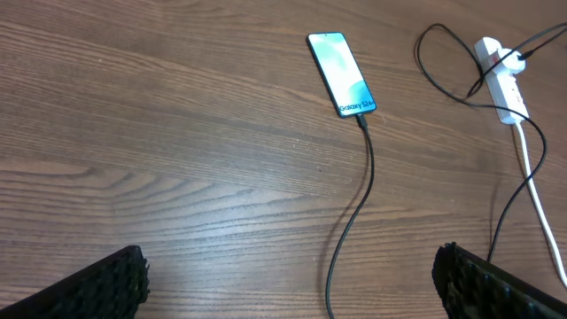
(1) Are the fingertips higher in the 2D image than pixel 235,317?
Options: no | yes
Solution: yes
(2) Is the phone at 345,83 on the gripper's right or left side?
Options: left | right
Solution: right
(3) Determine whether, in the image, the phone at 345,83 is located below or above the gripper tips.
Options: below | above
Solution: above
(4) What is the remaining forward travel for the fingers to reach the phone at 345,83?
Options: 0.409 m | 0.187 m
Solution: 0.409 m
